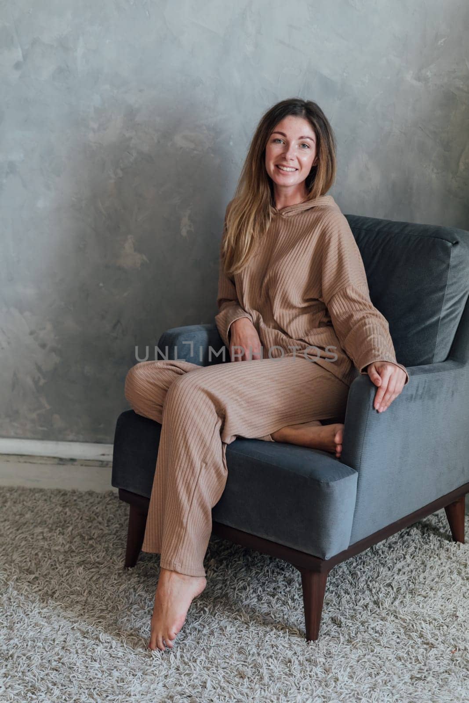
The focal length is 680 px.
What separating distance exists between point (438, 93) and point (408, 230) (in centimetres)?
56

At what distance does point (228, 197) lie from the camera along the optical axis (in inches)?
94.6

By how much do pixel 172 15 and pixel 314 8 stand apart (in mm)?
476

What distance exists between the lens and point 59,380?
8.46 ft

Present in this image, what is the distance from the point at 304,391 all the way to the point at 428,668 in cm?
69

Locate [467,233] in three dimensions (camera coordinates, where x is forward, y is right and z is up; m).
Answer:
(1.91, 0.66, 0.33)

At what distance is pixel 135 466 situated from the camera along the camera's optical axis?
180cm

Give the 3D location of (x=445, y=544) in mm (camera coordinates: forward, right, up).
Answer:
(2053, 640, -587)

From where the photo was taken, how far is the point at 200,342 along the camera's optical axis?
202 cm

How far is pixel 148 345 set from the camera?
8.31 feet

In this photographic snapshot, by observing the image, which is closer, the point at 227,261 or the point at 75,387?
the point at 227,261

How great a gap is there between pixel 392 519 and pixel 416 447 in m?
0.19

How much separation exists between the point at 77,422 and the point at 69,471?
0.62ft

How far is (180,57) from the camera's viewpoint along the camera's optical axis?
7.54 feet

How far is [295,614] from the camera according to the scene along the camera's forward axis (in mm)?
1669

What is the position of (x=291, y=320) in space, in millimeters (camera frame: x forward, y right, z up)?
(1920, 162, 87)

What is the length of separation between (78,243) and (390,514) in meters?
1.48

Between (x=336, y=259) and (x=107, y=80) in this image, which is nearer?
(x=336, y=259)

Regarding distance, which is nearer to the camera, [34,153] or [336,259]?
[336,259]

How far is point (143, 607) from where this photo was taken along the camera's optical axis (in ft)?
5.49

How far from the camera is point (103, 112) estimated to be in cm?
237
